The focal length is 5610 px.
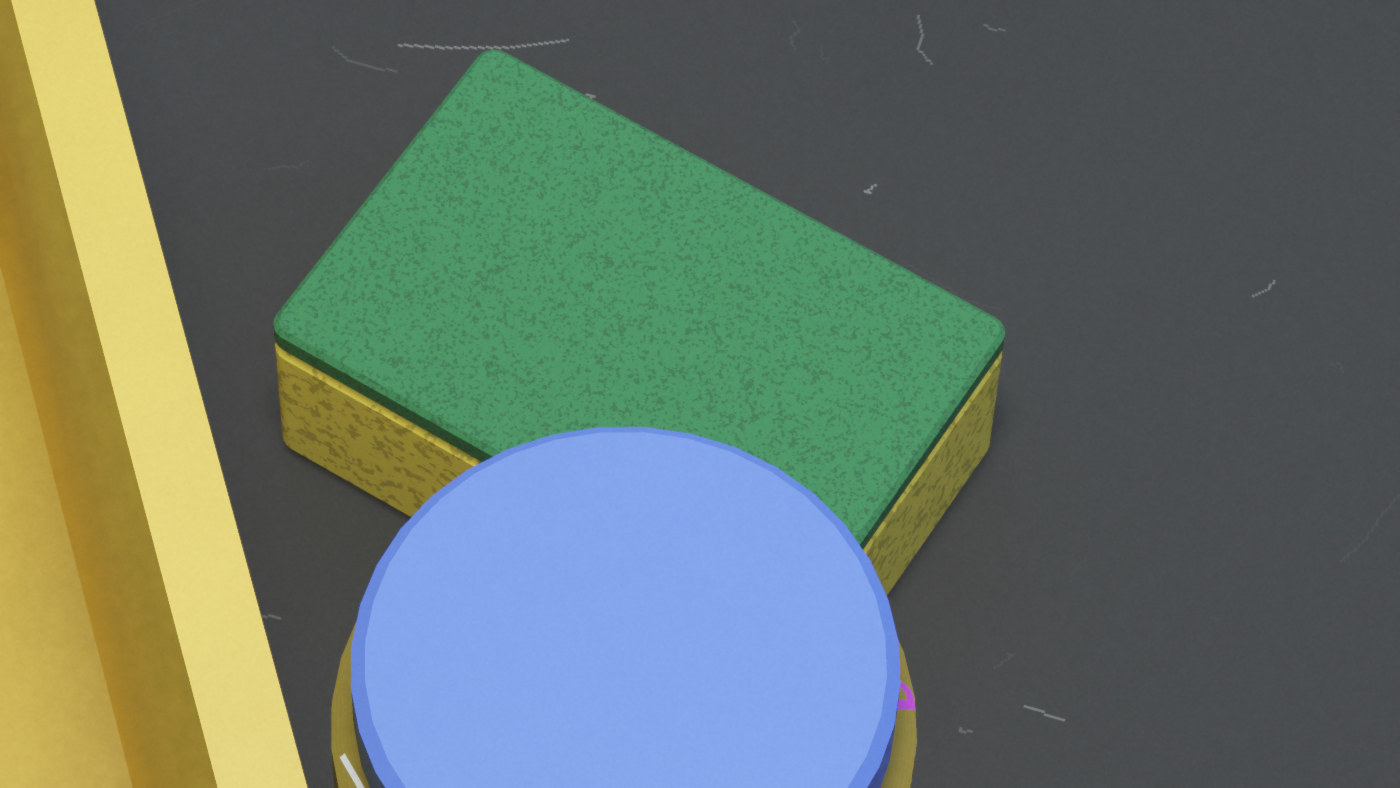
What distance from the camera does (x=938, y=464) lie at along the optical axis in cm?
94.9

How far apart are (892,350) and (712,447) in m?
0.138

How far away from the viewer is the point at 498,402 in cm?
93.6

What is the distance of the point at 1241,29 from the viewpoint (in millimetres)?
1026

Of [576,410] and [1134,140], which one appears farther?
[1134,140]

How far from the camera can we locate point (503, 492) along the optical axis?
80.5 cm

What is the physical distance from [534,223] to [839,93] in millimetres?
87

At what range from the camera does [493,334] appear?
3.093 feet

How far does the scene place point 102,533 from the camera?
2.770ft

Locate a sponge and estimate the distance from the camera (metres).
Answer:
(623, 319), 0.945 metres

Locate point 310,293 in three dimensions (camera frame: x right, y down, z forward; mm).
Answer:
(-66, -17, 946)

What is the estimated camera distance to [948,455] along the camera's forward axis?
952 mm

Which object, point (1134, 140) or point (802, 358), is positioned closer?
point (802, 358)

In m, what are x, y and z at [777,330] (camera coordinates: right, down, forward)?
(0.013, -0.011, 0.944)

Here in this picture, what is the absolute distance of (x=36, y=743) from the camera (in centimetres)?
94.4

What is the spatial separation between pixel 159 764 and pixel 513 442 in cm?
12.1

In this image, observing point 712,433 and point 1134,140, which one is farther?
point 1134,140
